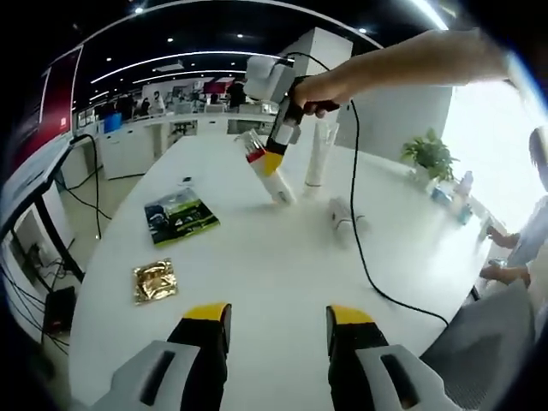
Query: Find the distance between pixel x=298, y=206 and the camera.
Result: about 385 mm
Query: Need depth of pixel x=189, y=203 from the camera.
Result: about 330 mm
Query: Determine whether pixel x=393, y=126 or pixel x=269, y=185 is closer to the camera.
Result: pixel x=269, y=185
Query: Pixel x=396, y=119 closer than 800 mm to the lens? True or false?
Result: false
